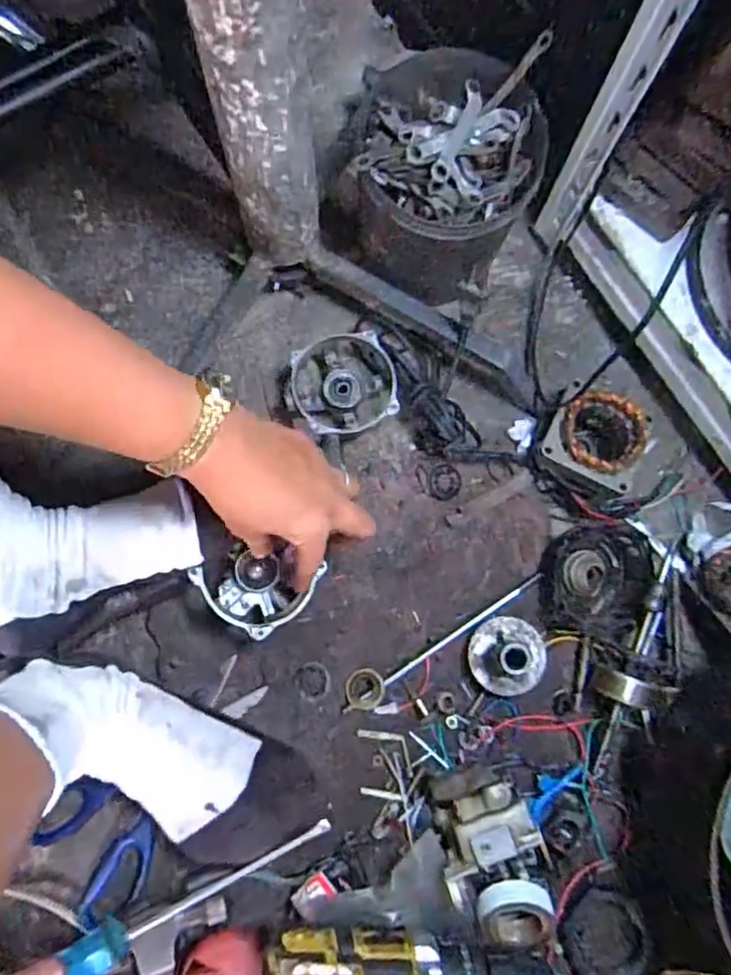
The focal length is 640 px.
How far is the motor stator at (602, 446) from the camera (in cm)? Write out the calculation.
Edge pixels: (561, 404), (652, 447)
Physical span ≈ 8.2 cm
Span in pixels = √((652 − 561)² + (447 − 404)²) = 101 px
Distance from the camera = focal length × physical span ÷ span in pixels = 640 × 8.2 ÷ 101 = 52.0 cm
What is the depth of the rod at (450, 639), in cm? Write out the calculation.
Edge pixels: (382, 688), (541, 574)
Physical span ≈ 15.6 cm
Span in pixels = √((541 − 382)² + (688 − 574)²) = 196 px
Distance from the camera = focal length × physical span ÷ span in pixels = 640 × 15.6 ÷ 196 = 50.9 cm
